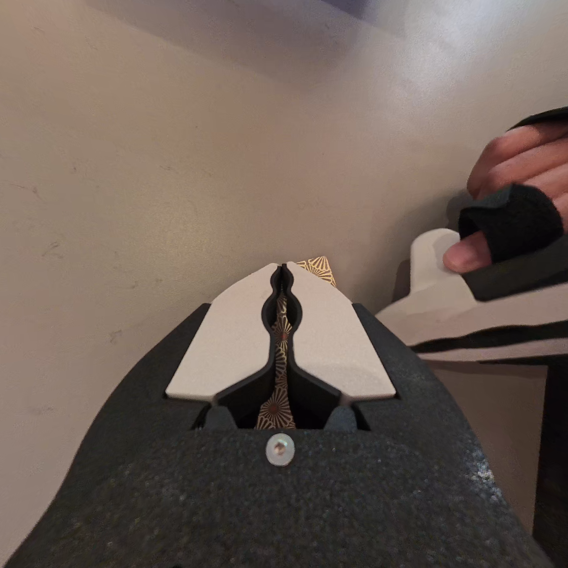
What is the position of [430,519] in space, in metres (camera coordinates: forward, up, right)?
(0.040, -0.040, 0.025)

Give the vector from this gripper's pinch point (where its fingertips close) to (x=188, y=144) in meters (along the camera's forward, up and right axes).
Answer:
(0.005, 0.077, -0.059)

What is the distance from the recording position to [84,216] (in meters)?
0.132

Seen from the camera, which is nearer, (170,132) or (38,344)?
(38,344)

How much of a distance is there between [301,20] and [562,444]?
344 millimetres

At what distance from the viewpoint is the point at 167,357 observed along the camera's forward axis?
0.073m

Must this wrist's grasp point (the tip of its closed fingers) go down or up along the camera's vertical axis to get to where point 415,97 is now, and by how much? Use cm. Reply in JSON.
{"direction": "up", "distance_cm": 13.5}

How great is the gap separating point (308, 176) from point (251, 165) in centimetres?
3.8

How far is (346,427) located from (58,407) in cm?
14.3

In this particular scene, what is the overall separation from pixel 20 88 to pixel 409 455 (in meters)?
0.244

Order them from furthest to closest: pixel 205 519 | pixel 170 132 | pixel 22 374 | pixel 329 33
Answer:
pixel 329 33
pixel 170 132
pixel 22 374
pixel 205 519

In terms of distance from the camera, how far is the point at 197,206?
14.4 centimetres

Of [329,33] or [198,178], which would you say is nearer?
[198,178]

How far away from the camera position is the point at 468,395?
0.157 m

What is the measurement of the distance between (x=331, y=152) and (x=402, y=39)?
0.124m

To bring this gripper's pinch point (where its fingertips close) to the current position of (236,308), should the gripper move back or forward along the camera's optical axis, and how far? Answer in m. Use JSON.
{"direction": "back", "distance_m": 0.050}

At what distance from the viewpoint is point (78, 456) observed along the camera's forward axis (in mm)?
52

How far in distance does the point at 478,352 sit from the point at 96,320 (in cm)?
19.6

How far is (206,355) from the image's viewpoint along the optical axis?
7.4 cm

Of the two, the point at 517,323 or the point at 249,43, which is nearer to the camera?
the point at 517,323

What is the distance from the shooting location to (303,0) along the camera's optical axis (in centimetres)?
18.0

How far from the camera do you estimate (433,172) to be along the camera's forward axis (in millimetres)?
178

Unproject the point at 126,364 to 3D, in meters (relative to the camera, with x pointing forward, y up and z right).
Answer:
(0.125, -0.043, -0.083)

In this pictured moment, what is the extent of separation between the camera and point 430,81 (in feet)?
0.625

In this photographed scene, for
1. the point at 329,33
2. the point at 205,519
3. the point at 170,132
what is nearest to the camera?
the point at 205,519

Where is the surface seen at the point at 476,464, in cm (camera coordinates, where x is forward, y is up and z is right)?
(5.0, -3.8, 4.0)

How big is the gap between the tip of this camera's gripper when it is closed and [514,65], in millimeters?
281
